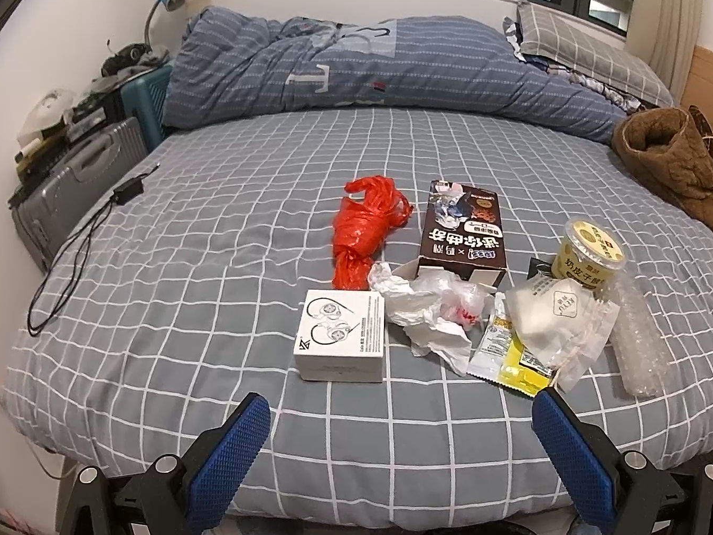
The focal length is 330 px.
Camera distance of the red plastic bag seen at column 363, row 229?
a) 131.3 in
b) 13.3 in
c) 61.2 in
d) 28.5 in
b

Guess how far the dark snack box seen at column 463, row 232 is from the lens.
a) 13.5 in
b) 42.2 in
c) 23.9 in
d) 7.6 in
a

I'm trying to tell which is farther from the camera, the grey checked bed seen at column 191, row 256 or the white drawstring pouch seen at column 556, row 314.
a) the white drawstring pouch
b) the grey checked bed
b

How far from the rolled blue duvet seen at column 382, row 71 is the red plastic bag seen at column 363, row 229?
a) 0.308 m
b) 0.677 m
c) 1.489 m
b

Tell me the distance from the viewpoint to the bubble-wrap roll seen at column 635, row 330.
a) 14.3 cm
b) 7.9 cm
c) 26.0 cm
c

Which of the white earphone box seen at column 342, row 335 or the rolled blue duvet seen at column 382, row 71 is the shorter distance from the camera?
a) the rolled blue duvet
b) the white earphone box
b

